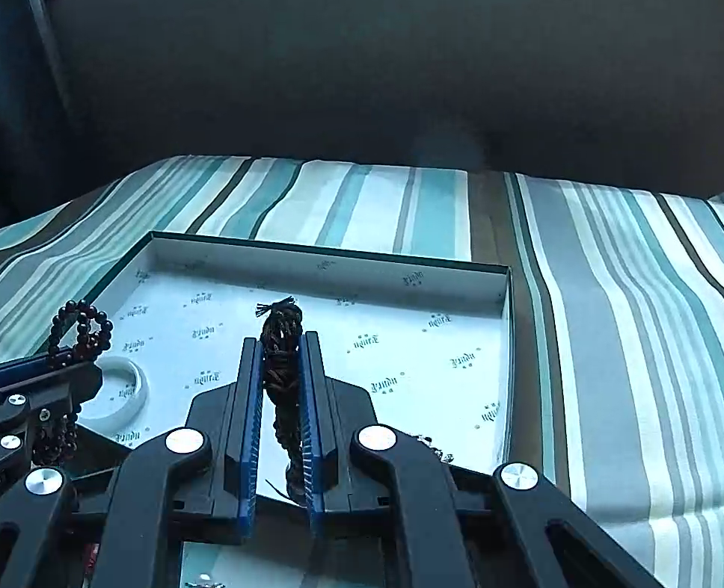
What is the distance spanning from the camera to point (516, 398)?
0.962ft

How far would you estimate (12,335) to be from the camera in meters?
0.34

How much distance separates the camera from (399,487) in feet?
0.23

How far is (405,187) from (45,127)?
2.483 feet

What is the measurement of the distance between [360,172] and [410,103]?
27.4 cm

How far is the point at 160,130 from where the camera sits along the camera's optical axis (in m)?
0.85

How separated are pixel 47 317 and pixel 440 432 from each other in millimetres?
361

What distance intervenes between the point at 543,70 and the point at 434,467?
75.9 cm

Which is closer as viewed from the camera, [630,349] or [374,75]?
[630,349]

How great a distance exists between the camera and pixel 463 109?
72.9 cm

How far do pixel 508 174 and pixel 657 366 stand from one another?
333 millimetres

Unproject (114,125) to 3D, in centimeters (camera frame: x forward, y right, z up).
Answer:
(86.1, -54.4, 37.2)

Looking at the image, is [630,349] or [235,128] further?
[235,128]

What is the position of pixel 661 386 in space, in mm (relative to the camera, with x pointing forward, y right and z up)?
(282, 224, -74)

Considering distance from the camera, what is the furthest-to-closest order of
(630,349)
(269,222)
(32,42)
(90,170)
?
(90,170), (32,42), (269,222), (630,349)

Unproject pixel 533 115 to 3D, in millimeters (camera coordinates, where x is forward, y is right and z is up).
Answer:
(710, 307, 293)

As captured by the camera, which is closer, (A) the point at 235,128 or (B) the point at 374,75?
(B) the point at 374,75

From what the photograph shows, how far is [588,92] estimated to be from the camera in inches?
25.96

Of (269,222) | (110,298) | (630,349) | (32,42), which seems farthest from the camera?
(32,42)

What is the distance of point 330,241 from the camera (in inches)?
17.28

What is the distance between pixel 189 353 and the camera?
0.33 m

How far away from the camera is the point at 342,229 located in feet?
1.49

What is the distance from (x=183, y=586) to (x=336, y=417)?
0.644ft
